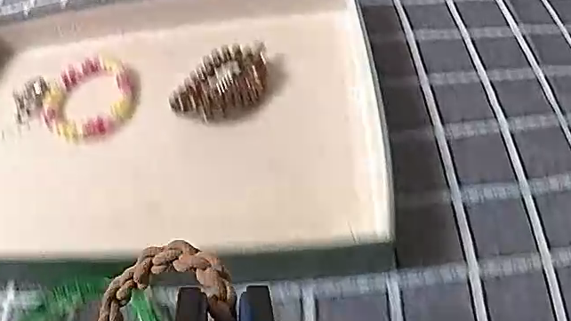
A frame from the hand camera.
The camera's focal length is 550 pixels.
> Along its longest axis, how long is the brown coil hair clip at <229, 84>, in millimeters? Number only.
61
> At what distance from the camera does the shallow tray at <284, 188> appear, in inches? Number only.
11.1
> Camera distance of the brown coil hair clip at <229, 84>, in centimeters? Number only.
32.0
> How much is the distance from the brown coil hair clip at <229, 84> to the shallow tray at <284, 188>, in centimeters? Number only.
7.6
